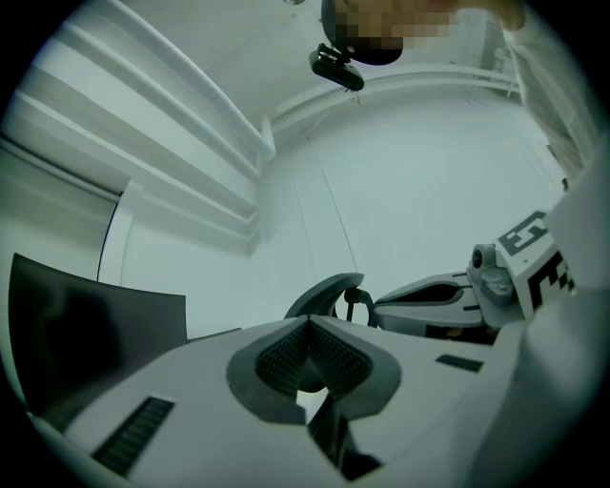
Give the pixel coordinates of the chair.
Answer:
(329, 294)

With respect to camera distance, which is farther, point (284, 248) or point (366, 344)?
point (284, 248)

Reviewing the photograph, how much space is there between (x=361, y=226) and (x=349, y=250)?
20.1 centimetres

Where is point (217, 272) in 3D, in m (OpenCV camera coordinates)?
(-0.622, 0.216, 0.922)

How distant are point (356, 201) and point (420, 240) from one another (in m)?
0.550

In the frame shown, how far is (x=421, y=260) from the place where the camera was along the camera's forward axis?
778 millimetres

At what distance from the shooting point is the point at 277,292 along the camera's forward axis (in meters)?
1.134

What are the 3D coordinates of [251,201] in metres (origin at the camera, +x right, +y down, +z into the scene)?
(-0.526, -0.395, 1.325)

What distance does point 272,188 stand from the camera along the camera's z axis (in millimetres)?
1531

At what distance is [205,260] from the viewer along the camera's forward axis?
0.852 m

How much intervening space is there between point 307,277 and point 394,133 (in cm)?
162.7

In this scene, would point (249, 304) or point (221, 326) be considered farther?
point (249, 304)

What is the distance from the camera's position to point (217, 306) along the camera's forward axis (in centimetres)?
83.7

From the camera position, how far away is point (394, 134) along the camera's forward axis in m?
1.108

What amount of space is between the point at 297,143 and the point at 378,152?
1.015 metres

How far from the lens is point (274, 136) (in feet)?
5.032

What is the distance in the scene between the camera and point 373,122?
1257 millimetres

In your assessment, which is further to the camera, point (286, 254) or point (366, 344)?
point (286, 254)
